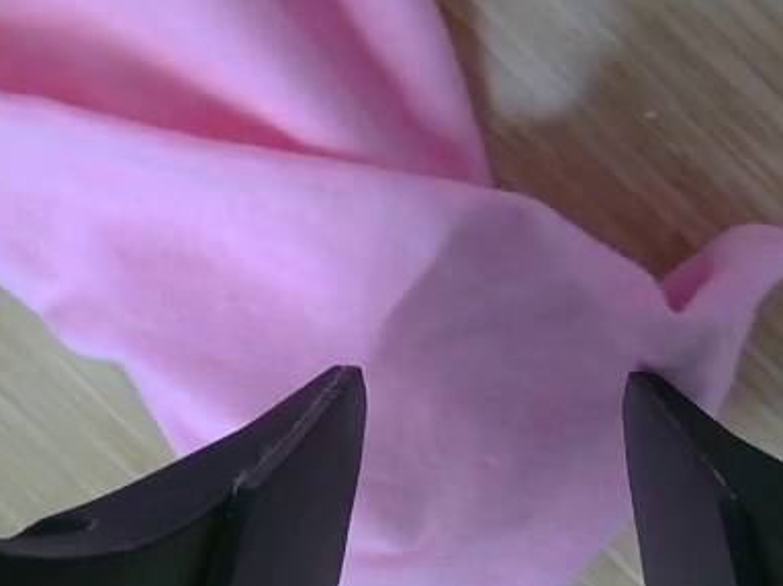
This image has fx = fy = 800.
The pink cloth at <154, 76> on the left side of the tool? Yes.
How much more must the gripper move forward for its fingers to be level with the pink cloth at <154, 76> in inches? 1.6 inches.
